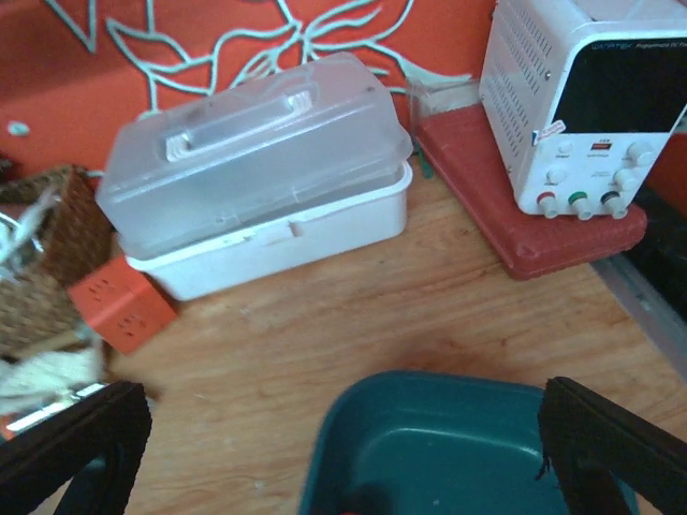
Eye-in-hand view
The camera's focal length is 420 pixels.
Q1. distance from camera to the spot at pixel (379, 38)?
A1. approximately 457 millimetres

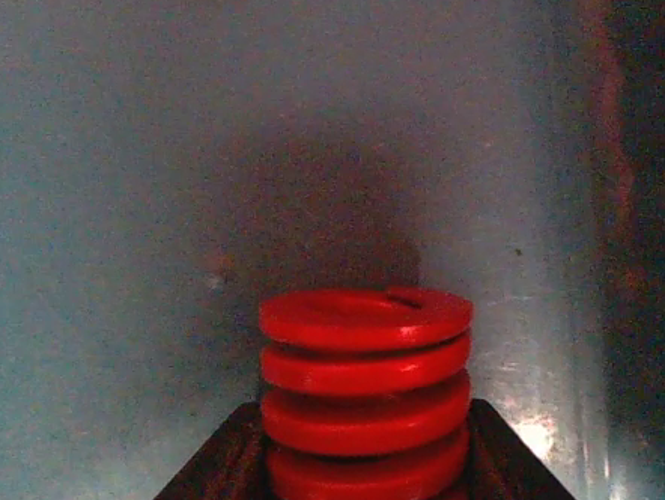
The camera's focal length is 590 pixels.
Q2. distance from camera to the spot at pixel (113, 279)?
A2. approximately 99 millimetres

